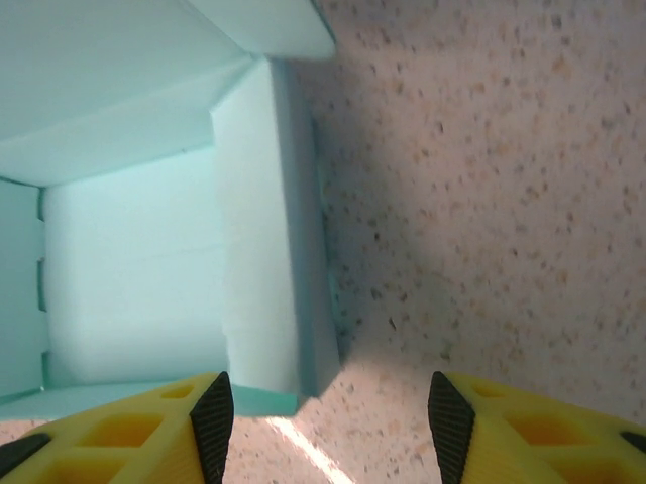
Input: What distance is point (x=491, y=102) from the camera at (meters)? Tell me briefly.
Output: 0.139m, roughly.
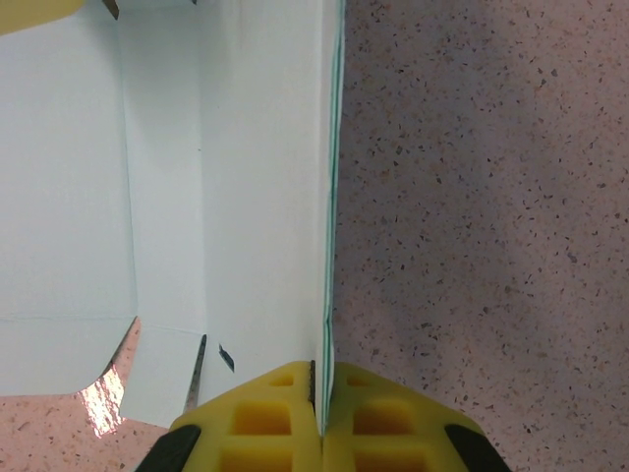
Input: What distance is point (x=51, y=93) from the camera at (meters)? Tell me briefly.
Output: 0.183m, roughly.
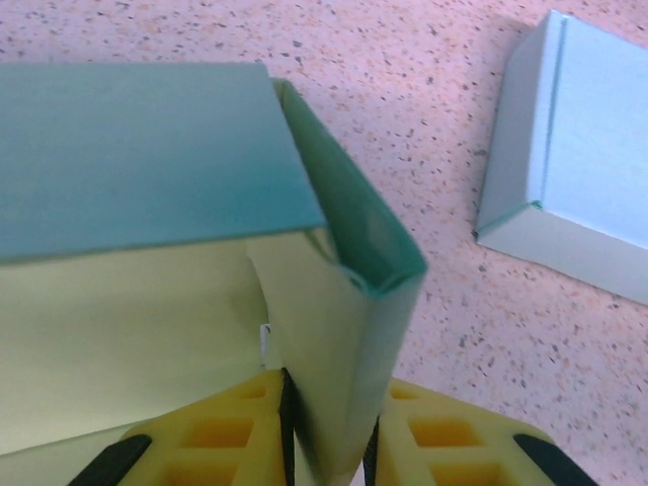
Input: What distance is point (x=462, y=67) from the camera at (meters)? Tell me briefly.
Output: 0.216m, roughly.
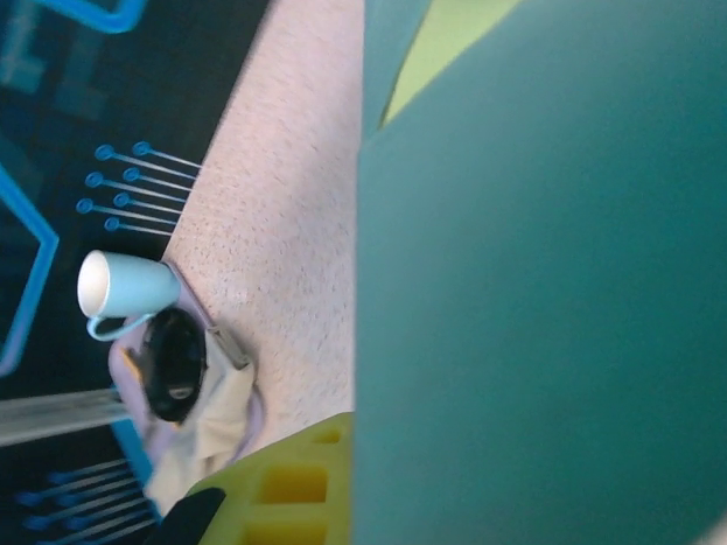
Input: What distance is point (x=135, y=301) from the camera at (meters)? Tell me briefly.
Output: 0.579m, roughly.
